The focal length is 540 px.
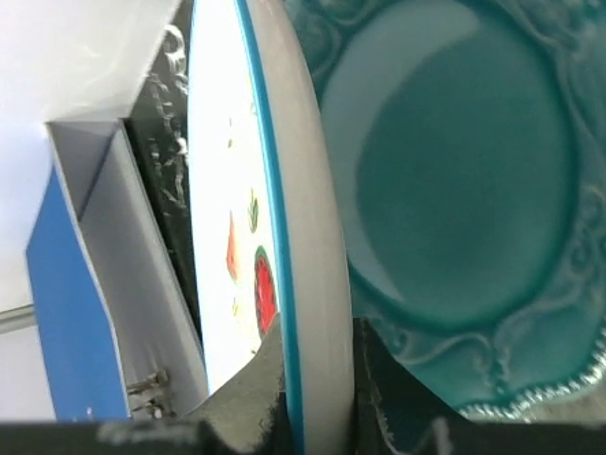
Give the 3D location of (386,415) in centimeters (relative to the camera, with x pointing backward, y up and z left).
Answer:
(-7.7, -2.8, -1.2)

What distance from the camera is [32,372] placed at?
930 mm

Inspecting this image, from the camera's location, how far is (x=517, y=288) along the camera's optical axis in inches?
7.53

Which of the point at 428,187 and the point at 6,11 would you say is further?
the point at 6,11

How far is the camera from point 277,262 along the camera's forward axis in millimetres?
88

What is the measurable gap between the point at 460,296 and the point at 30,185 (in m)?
0.484

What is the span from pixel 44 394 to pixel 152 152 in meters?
0.659

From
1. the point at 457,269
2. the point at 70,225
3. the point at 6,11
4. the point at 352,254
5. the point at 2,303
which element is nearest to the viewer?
the point at 457,269

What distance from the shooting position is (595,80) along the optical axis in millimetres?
149

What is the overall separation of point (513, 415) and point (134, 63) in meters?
0.375

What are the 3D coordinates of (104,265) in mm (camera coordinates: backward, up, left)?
(-624, -44, 226)

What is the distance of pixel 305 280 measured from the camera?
0.086 metres

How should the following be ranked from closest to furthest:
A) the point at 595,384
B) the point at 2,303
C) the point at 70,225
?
the point at 595,384, the point at 70,225, the point at 2,303

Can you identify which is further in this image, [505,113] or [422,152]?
[422,152]

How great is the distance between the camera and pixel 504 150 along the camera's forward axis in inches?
7.47

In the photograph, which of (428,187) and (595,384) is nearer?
(595,384)

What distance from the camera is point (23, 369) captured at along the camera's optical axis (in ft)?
3.039

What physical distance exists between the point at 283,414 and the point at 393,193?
16.7cm

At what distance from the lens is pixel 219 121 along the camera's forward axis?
222 millimetres

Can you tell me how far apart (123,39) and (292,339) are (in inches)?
14.71

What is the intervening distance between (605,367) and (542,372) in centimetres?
2.6

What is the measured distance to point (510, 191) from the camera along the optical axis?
0.190 meters

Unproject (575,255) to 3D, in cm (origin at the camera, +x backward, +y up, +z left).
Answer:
(-16.6, -0.9, -8.7)
